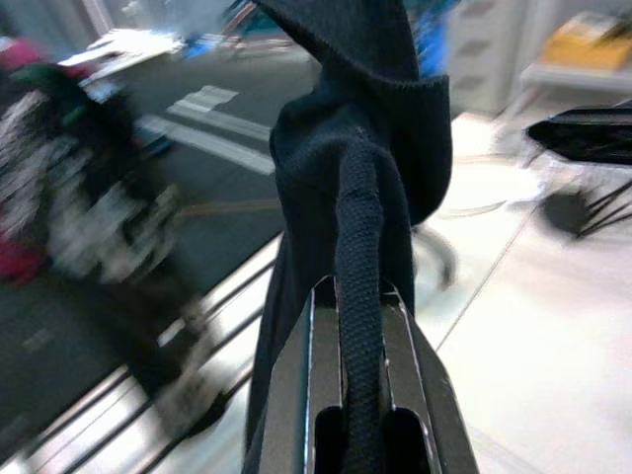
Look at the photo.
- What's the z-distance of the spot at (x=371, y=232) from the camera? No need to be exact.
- 0.08 meters
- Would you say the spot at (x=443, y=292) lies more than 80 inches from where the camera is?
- nope
